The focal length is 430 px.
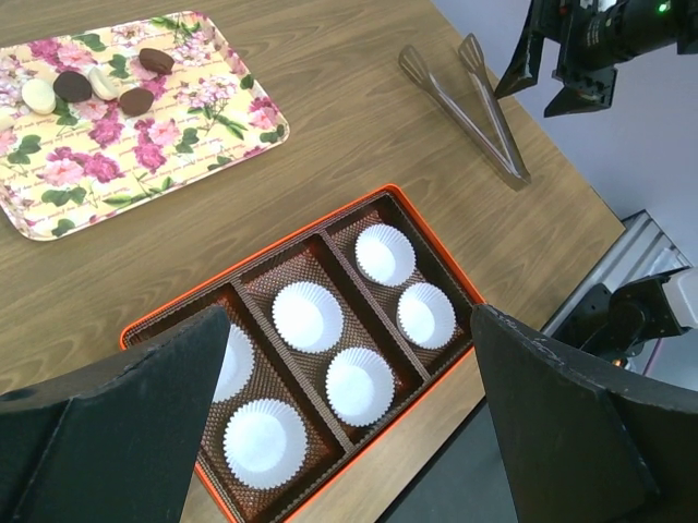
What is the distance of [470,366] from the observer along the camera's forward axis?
494 millimetres

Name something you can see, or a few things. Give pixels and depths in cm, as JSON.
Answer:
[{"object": "dark lumps", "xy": [135, 100], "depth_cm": 45.3}, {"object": "tray", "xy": [207, 131], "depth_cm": 48.2}]

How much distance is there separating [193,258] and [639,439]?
418mm

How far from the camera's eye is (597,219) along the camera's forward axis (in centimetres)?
67.6

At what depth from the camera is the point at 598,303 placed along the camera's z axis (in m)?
0.577

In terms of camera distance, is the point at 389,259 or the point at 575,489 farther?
the point at 389,259

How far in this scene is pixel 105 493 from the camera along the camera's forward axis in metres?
0.077

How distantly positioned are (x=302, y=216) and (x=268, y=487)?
278 millimetres

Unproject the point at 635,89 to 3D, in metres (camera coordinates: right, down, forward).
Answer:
(0.430, -0.266, 0.641)

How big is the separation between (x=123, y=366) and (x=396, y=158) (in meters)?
0.518

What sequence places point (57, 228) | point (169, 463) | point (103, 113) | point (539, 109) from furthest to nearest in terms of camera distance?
point (539, 109) → point (103, 113) → point (57, 228) → point (169, 463)

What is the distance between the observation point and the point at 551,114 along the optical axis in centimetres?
58.0

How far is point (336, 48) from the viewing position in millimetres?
608

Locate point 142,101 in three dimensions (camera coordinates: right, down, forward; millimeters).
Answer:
(-228, -177, 457)

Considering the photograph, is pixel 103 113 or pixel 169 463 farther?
pixel 103 113

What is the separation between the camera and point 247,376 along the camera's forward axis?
377 millimetres

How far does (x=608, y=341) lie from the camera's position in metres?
0.492

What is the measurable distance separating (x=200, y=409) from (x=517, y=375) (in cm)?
8.9
